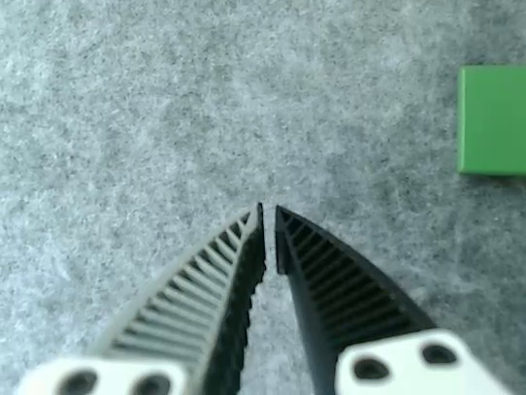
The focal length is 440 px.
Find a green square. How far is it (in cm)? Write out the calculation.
Position in the image: (521, 119)
Edges: (521, 65), (521, 175)
Apparent span = 175 − 65 = 110 px
True span ≈ 3.3 cm
Depth = focal length × true span / apparent span = 440 × 3.3 / 110 = 13.2 cm
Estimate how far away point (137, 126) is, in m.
0.164
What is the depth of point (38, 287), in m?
0.167
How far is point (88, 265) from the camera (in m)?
0.164
